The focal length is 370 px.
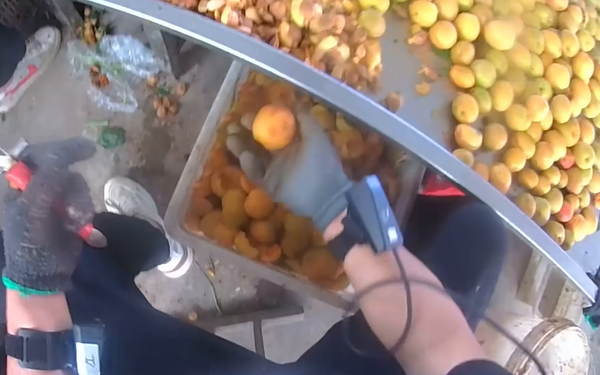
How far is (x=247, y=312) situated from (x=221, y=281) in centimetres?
9.4

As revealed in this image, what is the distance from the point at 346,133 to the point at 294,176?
26.2cm

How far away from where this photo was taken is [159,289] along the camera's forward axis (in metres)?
0.77

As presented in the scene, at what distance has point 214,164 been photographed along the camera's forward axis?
0.59m

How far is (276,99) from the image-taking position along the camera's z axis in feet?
2.10

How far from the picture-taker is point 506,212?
45.2 centimetres

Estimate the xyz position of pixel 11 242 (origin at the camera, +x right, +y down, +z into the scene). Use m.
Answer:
(-0.227, 0.041, 0.225)

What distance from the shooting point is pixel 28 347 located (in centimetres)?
22.6

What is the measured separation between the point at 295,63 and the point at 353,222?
18.0 centimetres

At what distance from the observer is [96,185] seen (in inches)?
29.70

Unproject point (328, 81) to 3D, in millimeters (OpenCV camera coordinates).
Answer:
(35, -117, 402)

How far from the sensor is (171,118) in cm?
80.9

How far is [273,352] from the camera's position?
0.79m

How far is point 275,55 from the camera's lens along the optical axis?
38.7 cm

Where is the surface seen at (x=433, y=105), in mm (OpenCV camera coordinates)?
(196, -118, 500)
